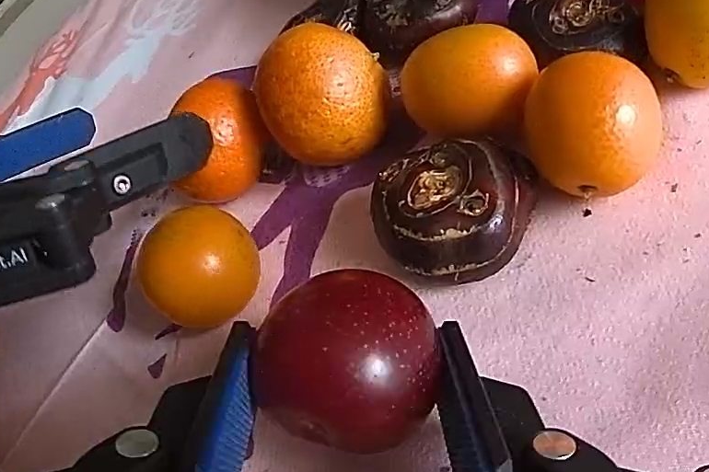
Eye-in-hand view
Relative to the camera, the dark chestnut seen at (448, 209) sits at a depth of 135 mm.
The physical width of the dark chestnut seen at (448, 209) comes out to 41 mm.
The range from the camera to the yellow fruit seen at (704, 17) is 124 mm.
